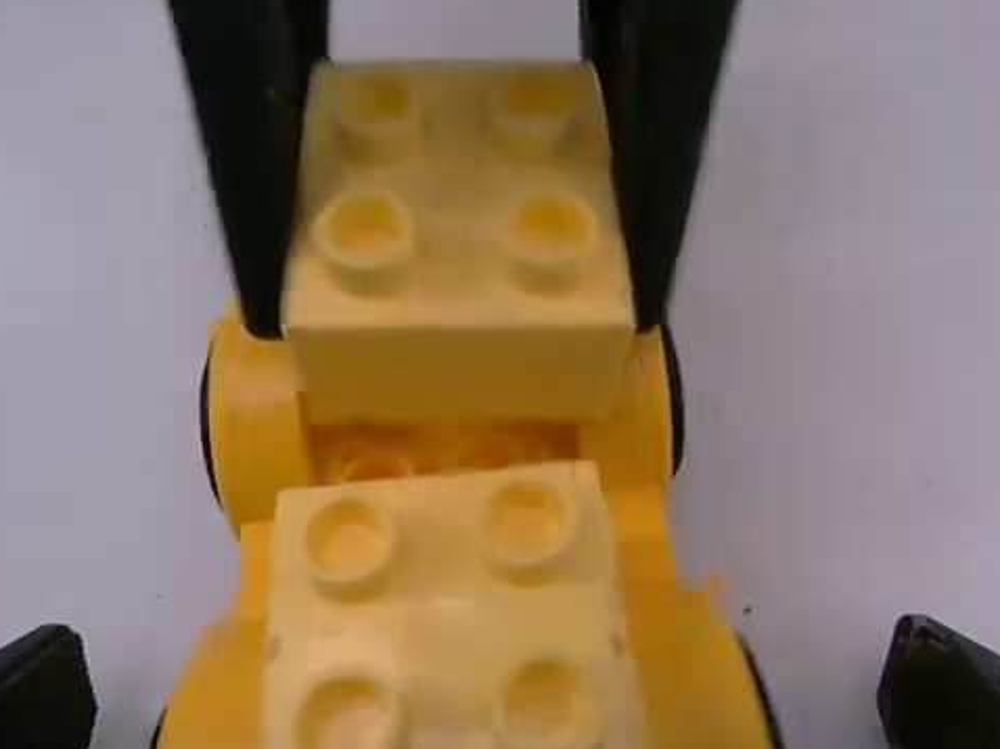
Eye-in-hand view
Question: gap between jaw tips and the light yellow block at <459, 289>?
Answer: 4.5 centimeters.

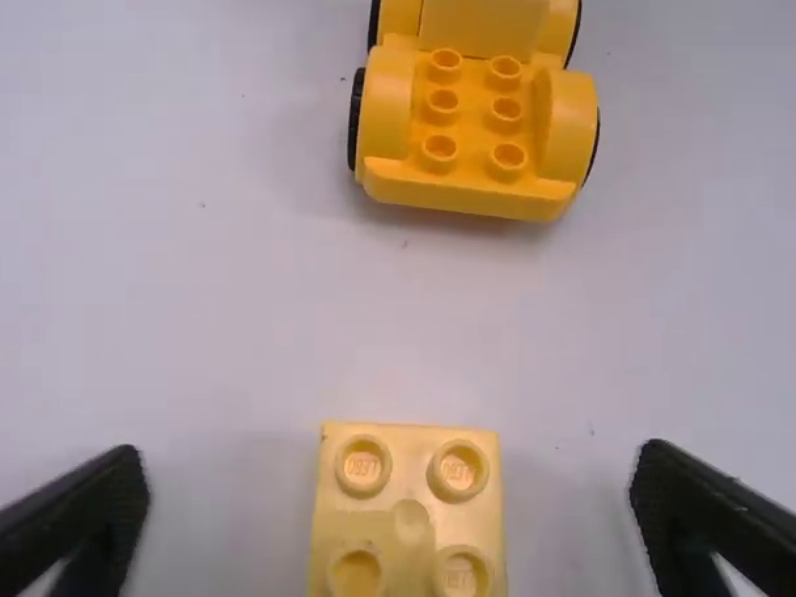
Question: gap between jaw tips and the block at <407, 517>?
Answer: 1.1 centimeters.

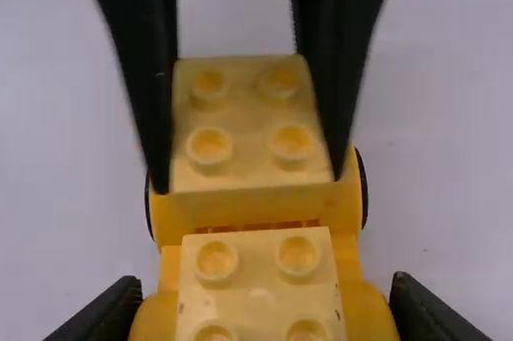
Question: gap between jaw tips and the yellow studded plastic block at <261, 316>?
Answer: 2.4 centimeters.

